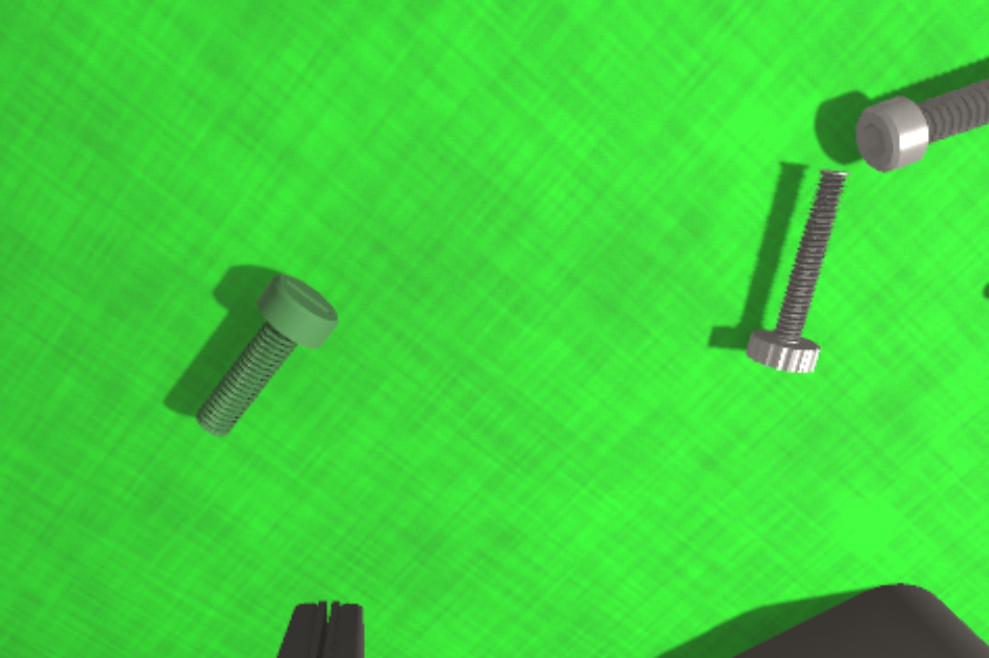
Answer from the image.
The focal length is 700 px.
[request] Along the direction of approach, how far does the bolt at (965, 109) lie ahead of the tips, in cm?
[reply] 13 cm from the fingertips.
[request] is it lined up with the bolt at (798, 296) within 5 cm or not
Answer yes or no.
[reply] no
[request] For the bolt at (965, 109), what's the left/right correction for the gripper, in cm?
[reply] For the bolt at (965, 109): 16 cm to the right.
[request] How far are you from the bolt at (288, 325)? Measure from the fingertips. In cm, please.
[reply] Approximately 12 cm.
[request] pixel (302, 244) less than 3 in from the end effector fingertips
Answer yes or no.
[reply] no
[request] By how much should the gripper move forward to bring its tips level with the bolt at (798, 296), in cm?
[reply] Something like 13 cm.
